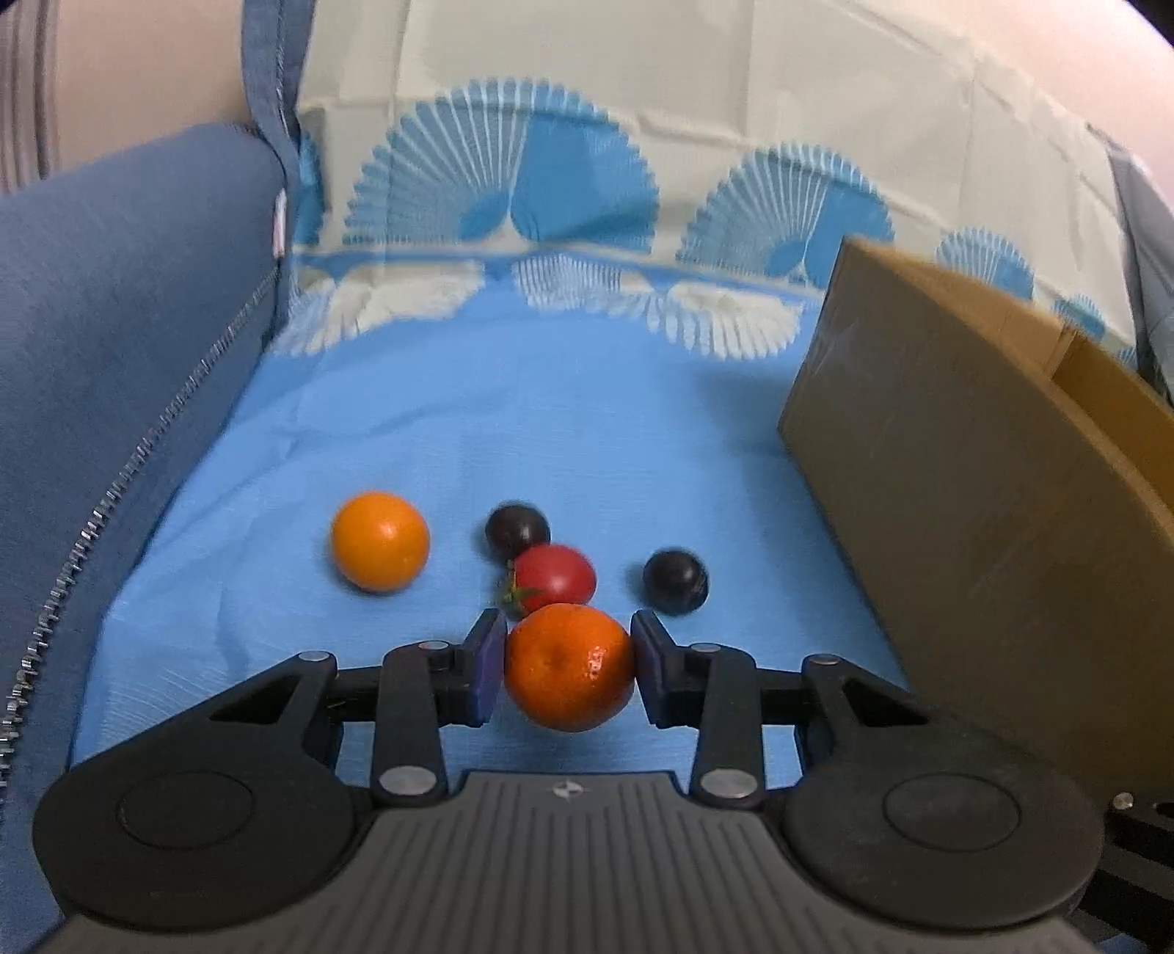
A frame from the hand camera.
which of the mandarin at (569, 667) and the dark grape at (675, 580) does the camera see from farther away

The dark grape.

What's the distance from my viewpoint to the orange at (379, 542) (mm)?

Roughly 190 millimeters.

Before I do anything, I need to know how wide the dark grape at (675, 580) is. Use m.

Roughly 0.027 meters.

